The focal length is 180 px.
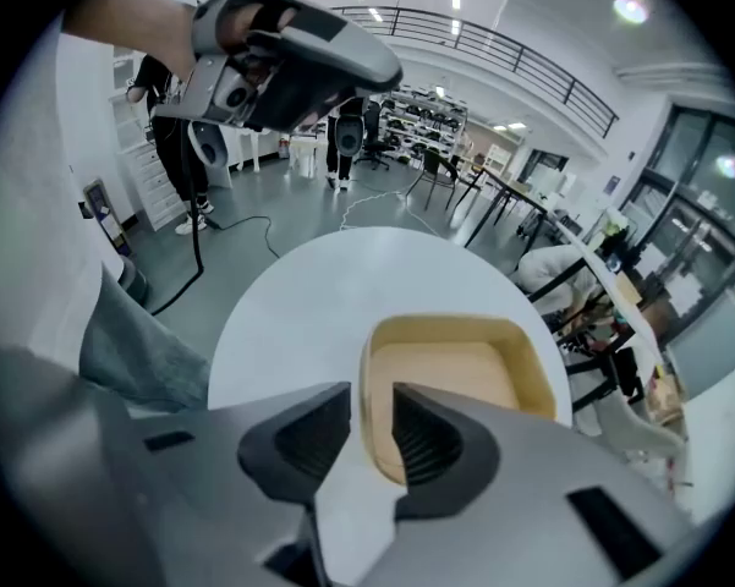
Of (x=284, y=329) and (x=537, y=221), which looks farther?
(x=537, y=221)

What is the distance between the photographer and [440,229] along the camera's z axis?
6.196 ft

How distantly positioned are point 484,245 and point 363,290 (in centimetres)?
222.4

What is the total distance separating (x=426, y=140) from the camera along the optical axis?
3.310 metres

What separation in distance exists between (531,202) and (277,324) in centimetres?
204.2

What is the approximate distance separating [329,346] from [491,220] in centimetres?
333.9

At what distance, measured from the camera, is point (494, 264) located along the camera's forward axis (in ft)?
5.479

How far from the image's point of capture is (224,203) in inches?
59.19

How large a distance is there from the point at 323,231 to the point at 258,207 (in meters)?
0.765

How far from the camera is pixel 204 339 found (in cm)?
74.9

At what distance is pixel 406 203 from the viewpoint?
2.149 metres

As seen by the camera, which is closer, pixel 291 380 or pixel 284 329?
pixel 291 380

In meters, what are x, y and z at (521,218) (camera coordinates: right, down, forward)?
(3.573, -1.744, 3.335)

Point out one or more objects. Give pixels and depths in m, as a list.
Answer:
- table (323, 303): 0.228 m

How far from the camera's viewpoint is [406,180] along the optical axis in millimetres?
2840

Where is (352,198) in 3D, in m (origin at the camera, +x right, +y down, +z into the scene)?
(-0.170, -1.070, 1.942)

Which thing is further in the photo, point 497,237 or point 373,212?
point 497,237

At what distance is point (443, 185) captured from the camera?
2.148 meters
